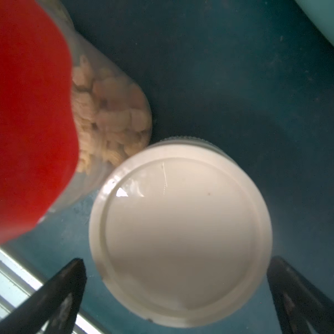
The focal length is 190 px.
Does the beige lid at pixel 181,231 surpass 200 mm in width? Reply YES or NO. -> NO.
Depth reading at the beige lid at pixel 181,231, in mm? -> 80
